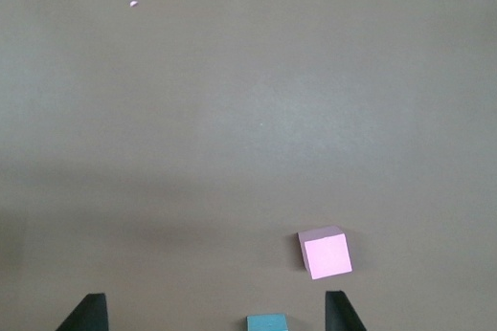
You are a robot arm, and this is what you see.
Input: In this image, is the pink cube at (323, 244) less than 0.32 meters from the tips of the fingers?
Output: No
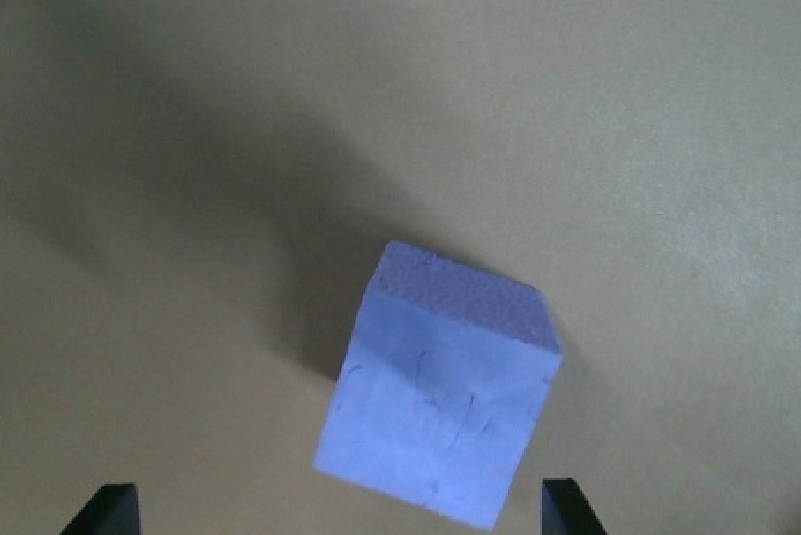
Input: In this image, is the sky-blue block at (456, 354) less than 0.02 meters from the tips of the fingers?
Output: No
